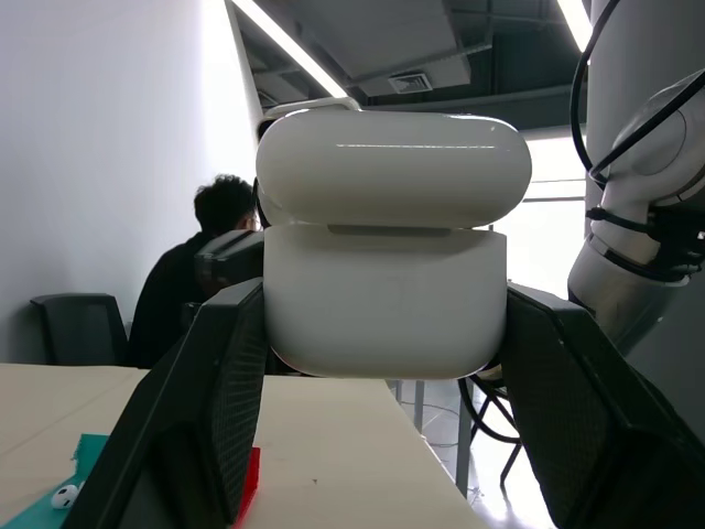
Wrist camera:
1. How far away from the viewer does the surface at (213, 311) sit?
About 2.9 inches
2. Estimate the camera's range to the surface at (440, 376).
About 3.5 inches
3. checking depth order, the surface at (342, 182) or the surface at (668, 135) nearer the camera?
The surface at (342, 182)
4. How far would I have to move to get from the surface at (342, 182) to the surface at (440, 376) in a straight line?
About 1.7 inches
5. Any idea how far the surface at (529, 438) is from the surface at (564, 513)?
About 0.5 inches
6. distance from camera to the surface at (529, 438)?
About 3.1 inches
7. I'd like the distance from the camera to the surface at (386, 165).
About 2.9 inches
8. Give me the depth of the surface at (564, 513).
About 2.7 inches
